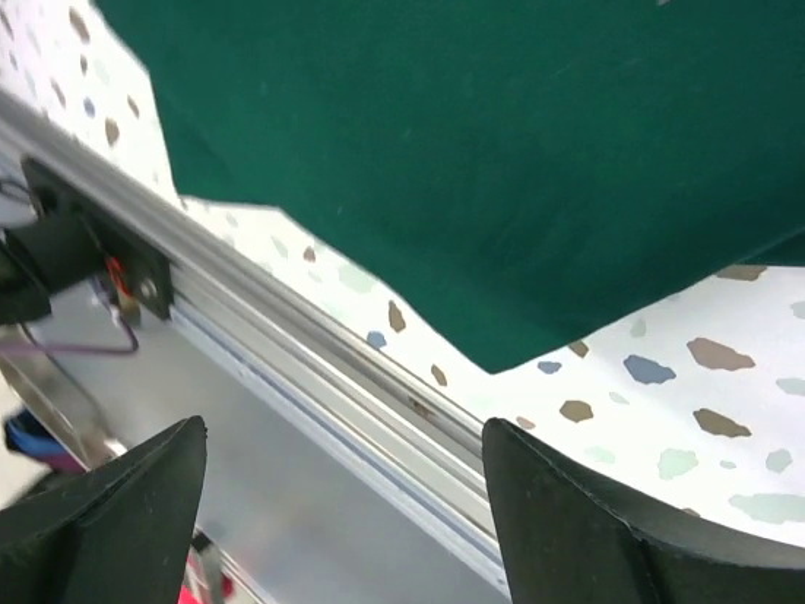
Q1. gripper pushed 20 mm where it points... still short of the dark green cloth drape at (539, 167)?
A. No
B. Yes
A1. B. Yes

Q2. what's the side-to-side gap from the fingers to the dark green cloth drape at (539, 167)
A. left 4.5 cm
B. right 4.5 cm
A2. B. right 4.5 cm

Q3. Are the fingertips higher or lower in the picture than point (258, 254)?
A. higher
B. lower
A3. B. lower

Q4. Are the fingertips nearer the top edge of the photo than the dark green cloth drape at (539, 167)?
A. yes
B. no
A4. B. no

